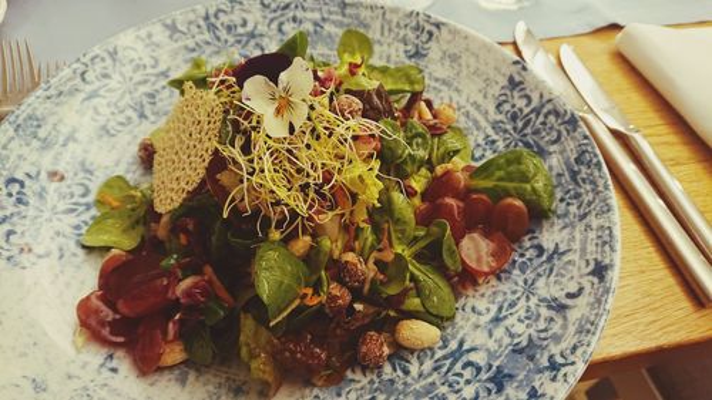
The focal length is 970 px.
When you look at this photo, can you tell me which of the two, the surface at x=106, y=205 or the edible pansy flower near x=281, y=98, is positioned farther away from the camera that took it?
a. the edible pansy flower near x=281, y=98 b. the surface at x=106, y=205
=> b
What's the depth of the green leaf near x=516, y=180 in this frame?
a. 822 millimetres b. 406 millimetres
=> b
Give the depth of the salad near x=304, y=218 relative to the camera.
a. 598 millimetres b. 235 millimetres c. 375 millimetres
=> c
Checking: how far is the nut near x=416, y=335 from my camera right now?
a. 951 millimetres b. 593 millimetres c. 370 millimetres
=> c
